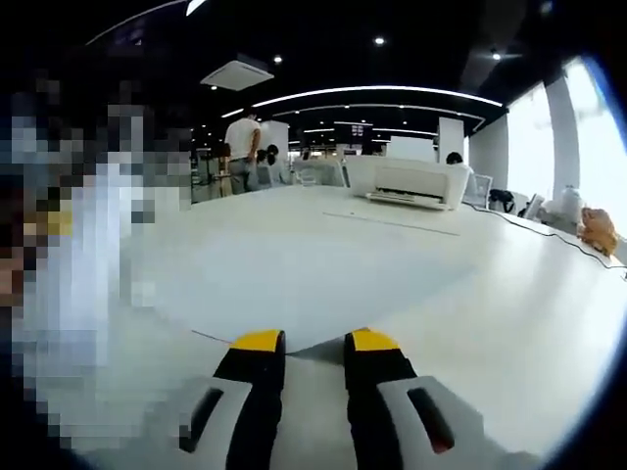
The flat white sheet @ (x=294, y=284) is how far from the camera?
A) 29.1 centimeters B) 18.1 centimeters C) 7.1 centimeters D) 11.3 centimeters
B
The spot at (x=347, y=303) is how far from the camera?
A) 3.4 centimeters B) 15.6 centimeters C) 7.2 centimeters
B
The spot at (x=377, y=327) is how far from the camera?
A) 39.3 centimeters B) 22.4 centimeters C) 12.7 centimeters D) 7.3 centimeters
C
The white printer @ (x=411, y=181) is how far from the camera?
A) 61.7 centimeters B) 125.3 centimeters
A
The spot at (x=259, y=336) is how far from the camera?
A) 5.6 centimeters B) 9.5 centimeters
B
The spot at (x=402, y=203) is how far from the camera?
A) 224.9 centimeters B) 61.1 centimeters C) 117.2 centimeters D) 31.8 centimeters
B
